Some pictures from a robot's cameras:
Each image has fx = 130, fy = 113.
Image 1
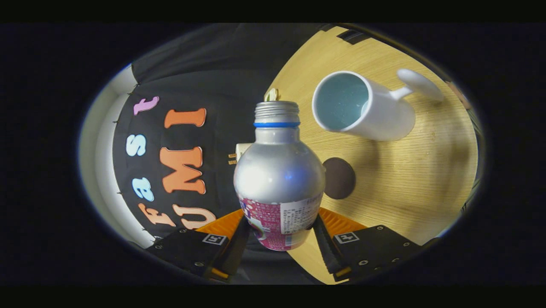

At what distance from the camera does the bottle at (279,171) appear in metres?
~0.072 m.
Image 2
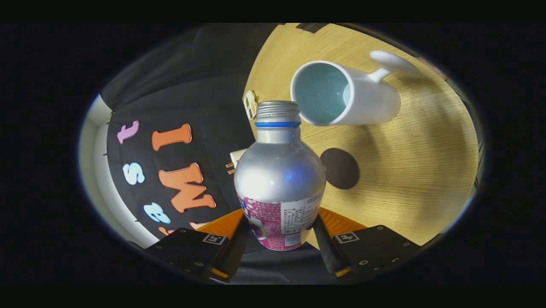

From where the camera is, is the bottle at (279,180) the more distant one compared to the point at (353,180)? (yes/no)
No.
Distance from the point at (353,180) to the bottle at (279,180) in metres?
~0.228 m.
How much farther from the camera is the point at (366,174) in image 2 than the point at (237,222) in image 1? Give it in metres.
0.116 m.
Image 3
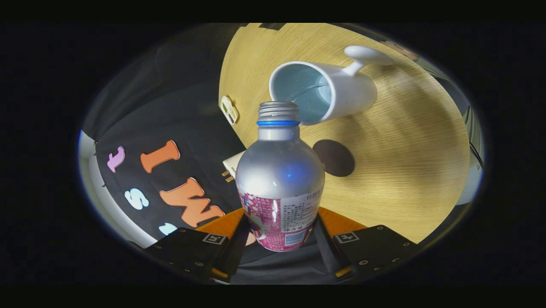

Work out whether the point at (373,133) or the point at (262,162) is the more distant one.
The point at (373,133).
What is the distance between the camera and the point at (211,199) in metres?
~0.569 m.
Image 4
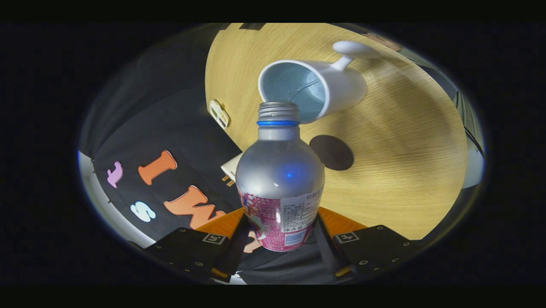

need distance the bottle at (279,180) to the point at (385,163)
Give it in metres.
~0.254 m.
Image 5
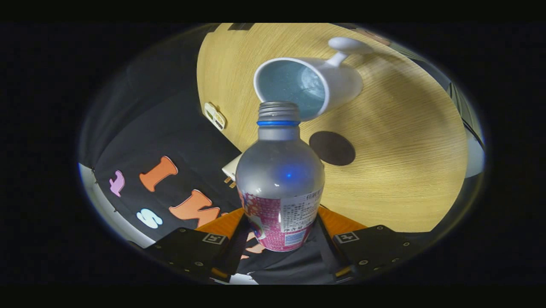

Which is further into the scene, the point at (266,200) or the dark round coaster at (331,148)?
The dark round coaster at (331,148).
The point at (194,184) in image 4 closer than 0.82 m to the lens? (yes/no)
Yes.
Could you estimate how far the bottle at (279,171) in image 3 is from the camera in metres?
~0.074 m.
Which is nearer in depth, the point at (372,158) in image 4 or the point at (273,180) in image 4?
The point at (273,180) in image 4.
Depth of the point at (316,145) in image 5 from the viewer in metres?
~0.333 m.
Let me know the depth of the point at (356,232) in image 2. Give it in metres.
~0.064 m.
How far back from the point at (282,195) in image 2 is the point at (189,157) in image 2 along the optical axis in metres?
~0.481 m.
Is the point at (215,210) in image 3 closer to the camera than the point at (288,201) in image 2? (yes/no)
No.
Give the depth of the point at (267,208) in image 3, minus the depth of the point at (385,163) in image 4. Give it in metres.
-0.137 m.
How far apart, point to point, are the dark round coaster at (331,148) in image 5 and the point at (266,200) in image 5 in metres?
~0.273 m.
